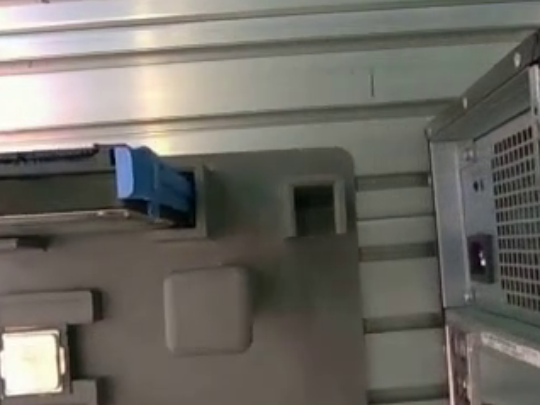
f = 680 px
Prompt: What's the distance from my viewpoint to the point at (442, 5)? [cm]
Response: 38.4

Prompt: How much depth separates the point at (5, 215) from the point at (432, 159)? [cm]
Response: 14.2

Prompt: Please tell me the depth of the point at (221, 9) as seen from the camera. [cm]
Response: 38.6

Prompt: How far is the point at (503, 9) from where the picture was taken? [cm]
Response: 38.3

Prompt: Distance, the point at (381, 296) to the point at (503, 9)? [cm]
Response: 17.9

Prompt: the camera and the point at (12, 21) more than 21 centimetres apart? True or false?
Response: True

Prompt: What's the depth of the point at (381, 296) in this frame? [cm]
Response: 37.3

